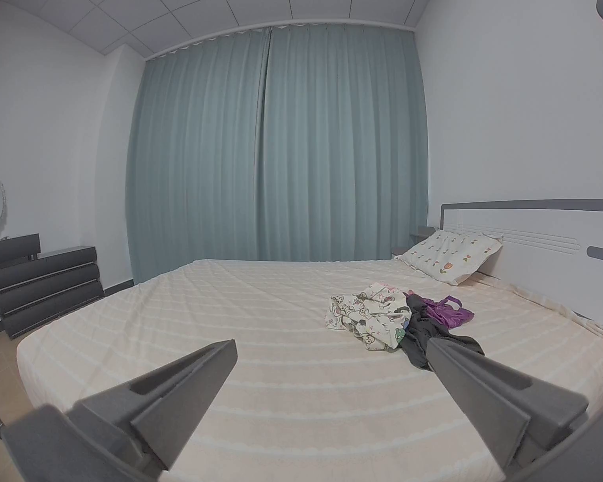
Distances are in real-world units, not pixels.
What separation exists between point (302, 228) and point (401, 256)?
2.942ft

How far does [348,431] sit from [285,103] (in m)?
2.219

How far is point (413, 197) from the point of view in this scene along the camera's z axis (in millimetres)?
1761

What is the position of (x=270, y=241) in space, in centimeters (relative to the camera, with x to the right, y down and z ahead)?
(-29.3, 0.9, 191.8)

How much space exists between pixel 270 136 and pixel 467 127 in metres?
1.636

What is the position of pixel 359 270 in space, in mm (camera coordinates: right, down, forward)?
(370, 190, 1269)

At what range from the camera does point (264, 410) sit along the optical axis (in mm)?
324

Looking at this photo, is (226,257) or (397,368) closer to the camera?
(397,368)

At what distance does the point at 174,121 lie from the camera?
1884mm

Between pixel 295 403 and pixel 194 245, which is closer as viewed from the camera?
pixel 295 403

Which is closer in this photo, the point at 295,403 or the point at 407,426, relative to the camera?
the point at 407,426

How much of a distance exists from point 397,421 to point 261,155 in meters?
2.011

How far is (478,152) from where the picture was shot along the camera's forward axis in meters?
0.956

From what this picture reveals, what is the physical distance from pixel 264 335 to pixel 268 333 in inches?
0.70

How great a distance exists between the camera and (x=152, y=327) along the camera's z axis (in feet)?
1.956

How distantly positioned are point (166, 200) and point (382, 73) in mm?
2585

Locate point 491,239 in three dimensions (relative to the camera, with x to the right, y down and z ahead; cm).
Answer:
(101.8, -1.3, 82.0)

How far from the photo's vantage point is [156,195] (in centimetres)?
200.9

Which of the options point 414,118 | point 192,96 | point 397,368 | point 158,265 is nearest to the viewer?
point 397,368

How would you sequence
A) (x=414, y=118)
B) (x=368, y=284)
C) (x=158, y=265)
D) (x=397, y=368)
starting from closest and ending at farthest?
(x=397, y=368) → (x=368, y=284) → (x=414, y=118) → (x=158, y=265)

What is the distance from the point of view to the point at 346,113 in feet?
5.569

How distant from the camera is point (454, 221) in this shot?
4.021ft

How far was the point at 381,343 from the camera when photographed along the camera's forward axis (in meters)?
0.471
